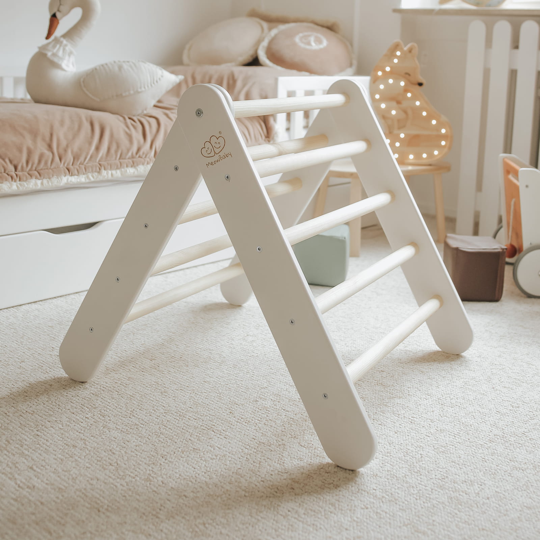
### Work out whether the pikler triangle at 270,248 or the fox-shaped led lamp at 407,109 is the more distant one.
fox-shaped led lamp

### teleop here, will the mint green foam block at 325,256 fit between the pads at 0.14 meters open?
no

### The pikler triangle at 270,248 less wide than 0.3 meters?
no

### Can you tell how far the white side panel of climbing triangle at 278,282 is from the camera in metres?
1.7

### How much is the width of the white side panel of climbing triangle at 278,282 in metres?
0.1

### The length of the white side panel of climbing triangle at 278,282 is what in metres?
0.7

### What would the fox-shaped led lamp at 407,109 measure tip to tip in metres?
0.4

